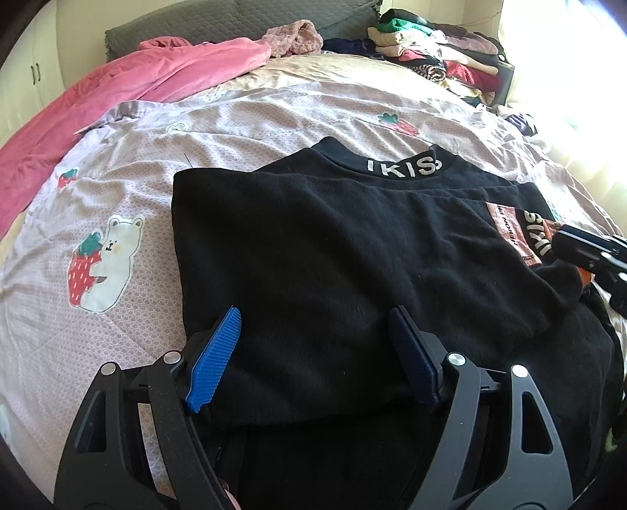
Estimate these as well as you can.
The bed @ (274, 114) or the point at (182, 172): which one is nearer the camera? The point at (182, 172).
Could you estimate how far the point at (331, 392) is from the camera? 0.087 m.
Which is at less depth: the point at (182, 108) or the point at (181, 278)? The point at (181, 278).
